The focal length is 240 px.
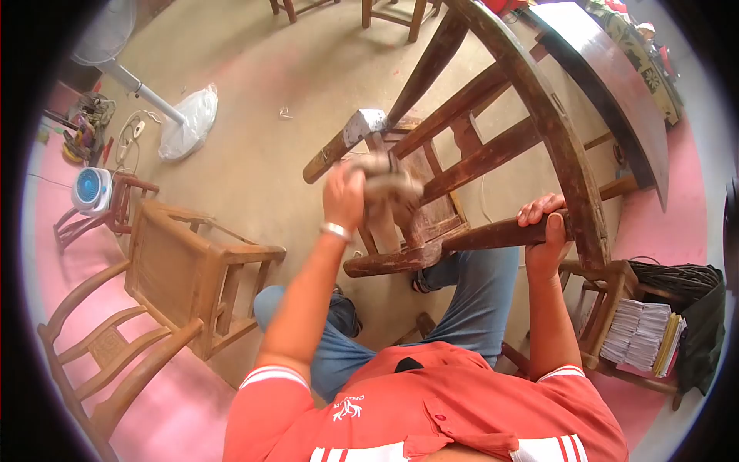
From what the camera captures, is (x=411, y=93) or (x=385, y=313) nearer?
(x=411, y=93)

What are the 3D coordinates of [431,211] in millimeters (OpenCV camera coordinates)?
(118, -63, 569)

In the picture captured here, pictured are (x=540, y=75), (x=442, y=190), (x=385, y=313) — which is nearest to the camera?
(x=540, y=75)

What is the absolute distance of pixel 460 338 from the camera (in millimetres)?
461

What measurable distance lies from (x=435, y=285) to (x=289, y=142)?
31.27 inches

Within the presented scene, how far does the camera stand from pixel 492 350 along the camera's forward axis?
0.443m

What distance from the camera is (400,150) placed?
1.359ft

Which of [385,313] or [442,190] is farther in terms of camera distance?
[385,313]

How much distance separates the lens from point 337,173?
34.9 cm

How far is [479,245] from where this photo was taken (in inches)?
15.55

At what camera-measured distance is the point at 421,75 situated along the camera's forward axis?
1.100ft

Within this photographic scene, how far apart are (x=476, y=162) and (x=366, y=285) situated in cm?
67.8

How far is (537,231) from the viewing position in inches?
9.85

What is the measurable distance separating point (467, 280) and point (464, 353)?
0.161m

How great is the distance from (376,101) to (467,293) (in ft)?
2.859

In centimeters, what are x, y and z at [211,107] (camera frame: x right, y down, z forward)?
(-85.0, -64.6, 80.8)

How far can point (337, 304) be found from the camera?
71.3cm

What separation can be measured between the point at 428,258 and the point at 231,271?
0.491m

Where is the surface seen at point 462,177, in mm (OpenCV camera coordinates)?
(114, -85, 317)

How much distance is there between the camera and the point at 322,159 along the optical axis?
615mm

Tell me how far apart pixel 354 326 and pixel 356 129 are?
0.593 m

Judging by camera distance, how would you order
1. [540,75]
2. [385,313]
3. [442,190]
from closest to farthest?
[540,75] < [442,190] < [385,313]
